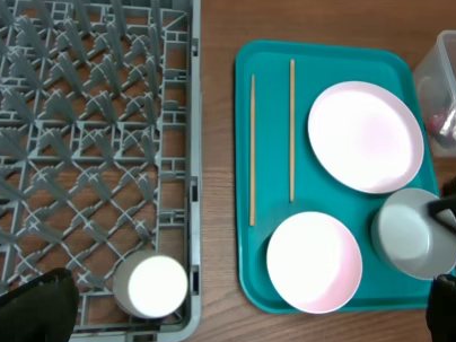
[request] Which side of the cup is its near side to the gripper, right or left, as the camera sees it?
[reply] right
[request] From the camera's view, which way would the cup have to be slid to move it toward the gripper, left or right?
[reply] right
